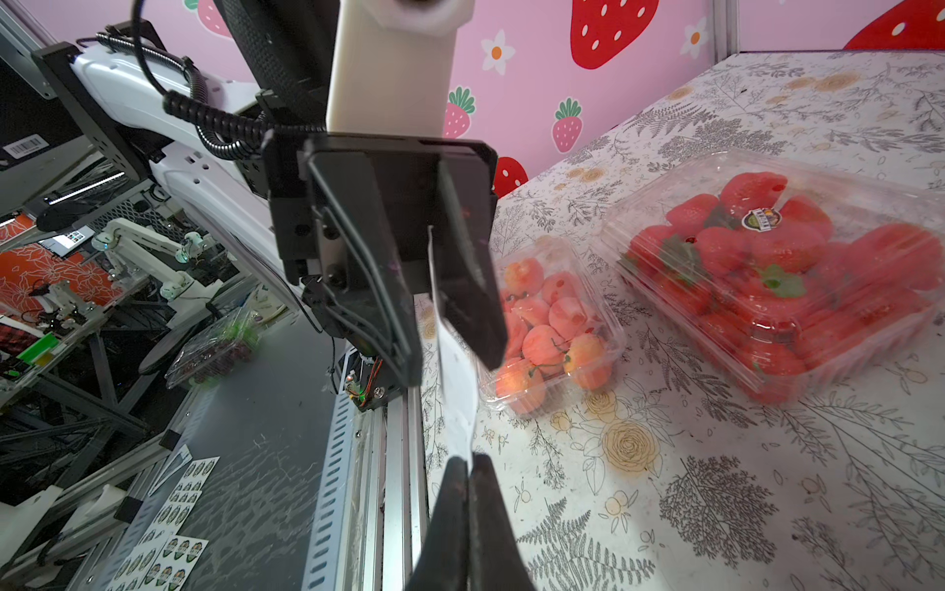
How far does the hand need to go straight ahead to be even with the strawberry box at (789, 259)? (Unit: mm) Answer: Still 158 mm.
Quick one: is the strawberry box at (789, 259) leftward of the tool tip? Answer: no
